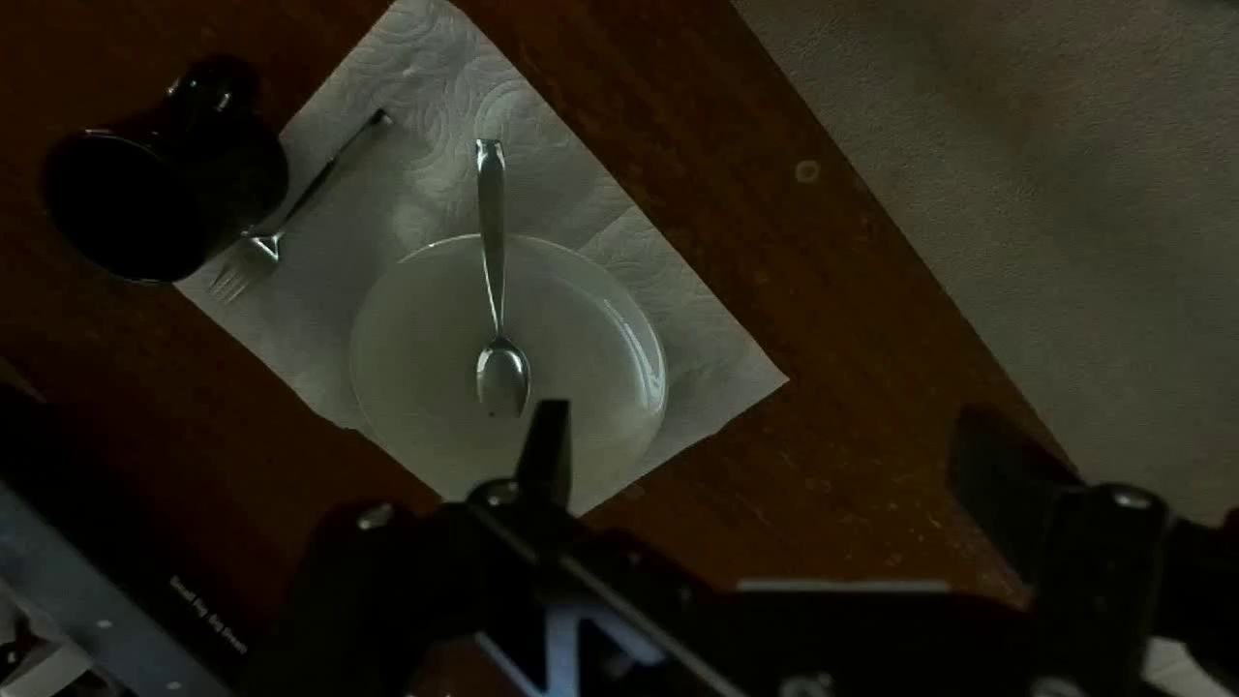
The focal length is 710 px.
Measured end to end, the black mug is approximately 12.0 cm.
